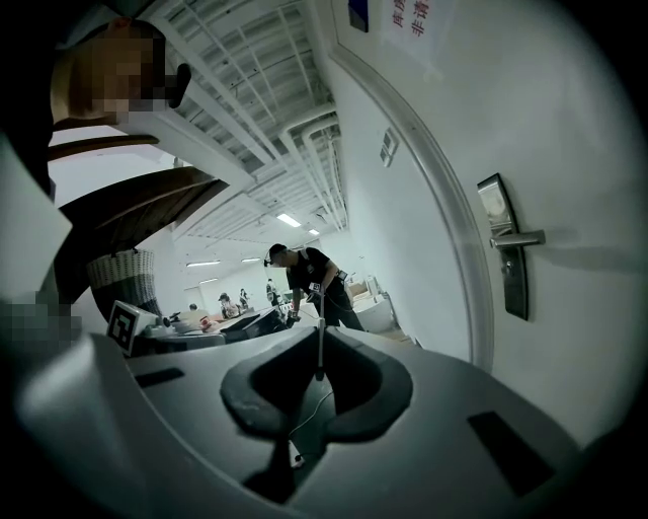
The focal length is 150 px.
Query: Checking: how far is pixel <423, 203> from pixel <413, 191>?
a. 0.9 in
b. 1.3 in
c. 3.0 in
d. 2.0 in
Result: c
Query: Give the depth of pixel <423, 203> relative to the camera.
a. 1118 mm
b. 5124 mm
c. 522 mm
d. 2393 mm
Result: c
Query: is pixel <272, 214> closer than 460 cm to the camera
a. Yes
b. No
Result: a
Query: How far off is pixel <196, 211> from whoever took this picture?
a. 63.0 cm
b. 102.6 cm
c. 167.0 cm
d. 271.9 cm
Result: c
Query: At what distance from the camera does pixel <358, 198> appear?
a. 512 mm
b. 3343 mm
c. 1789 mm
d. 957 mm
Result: c
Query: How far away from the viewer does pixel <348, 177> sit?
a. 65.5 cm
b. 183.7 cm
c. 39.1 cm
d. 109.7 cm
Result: b
